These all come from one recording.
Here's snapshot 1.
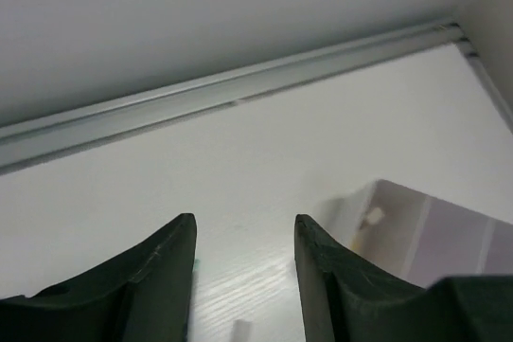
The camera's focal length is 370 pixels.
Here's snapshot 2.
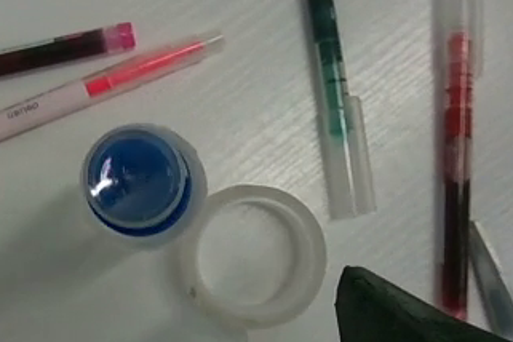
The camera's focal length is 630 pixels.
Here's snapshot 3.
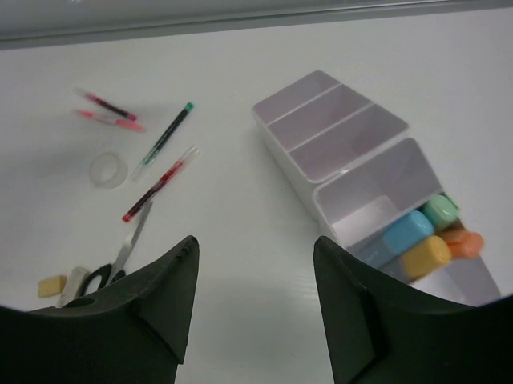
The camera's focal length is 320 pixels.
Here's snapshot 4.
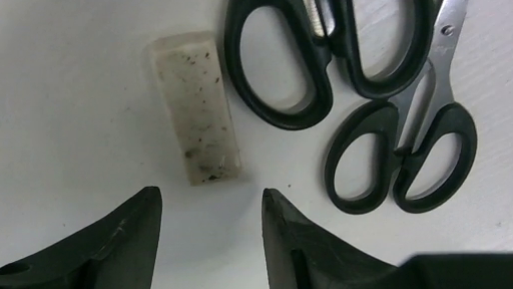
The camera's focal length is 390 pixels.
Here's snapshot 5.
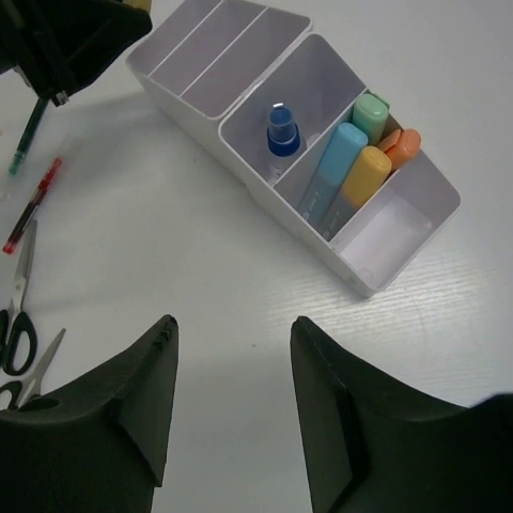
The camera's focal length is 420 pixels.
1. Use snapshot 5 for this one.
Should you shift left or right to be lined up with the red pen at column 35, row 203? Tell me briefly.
Left for the red pen at column 35, row 203.
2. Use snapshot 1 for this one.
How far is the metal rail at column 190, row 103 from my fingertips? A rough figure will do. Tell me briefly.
That's about 30 cm.
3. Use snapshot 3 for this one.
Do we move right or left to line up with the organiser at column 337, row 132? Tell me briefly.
Right, judging by the image.
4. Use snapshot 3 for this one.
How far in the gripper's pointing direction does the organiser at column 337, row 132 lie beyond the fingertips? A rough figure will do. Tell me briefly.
Approximately 15 cm.
